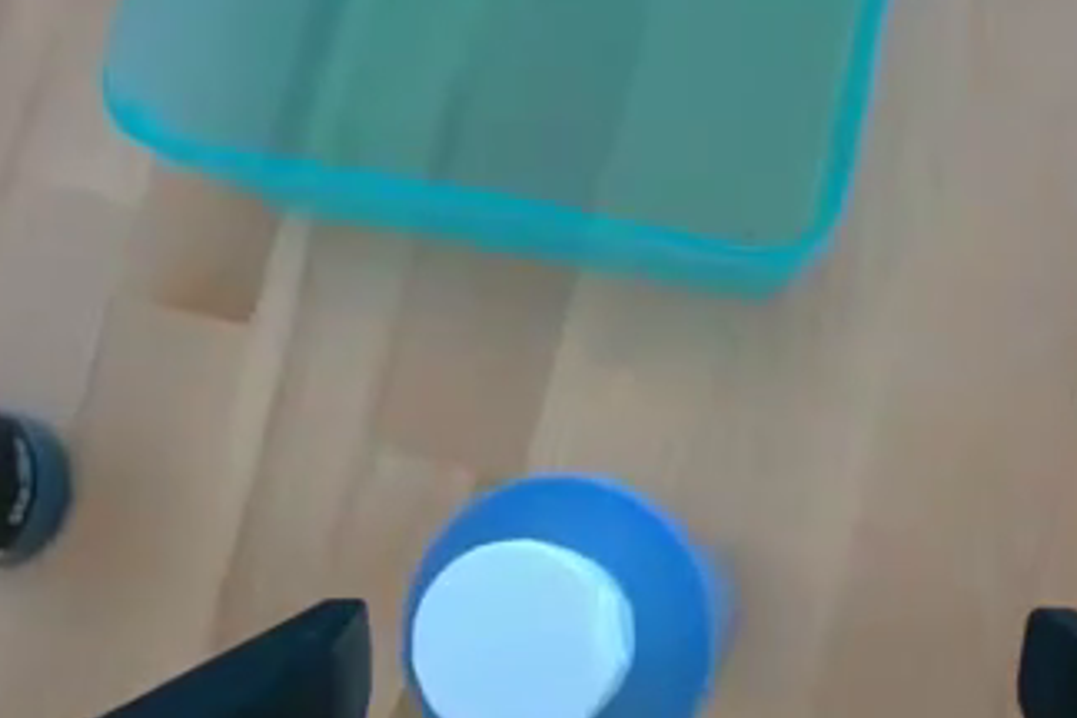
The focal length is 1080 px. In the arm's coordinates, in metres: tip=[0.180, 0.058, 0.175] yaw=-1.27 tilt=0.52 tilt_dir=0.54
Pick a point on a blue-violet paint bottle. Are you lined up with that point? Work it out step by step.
Blue-violet paint bottle: pixel (556, 643)
Where the gripper would land: (709, 646)
Offset right in the picture ≈ -0.019 m
Offset up in the picture ≈ 0.001 m
Picture right, in the arm's axes = (cos(yaw), sin(yaw)) = (cos(-1.27), sin(-1.27)) = (0.296, -0.955)
Picture up, in the arm's axes = (-sin(yaw), cos(yaw)) = (0.955, 0.296)
Move = offset right * picture right + offset up * picture up = -0.019 * (0.296, -0.955) + 0.001 * (0.955, 0.296) = (-0.005, 0.018) m
Target = tip + move = (0.180, 0.058) + (-0.005, 0.018) = (0.175, 0.076) m
Distance to move = sqrt((-0.005)^2 + 0.018^2) = 0.019 m
Lined up (within 0.02 m)? 0.019 < 0.02, so yes
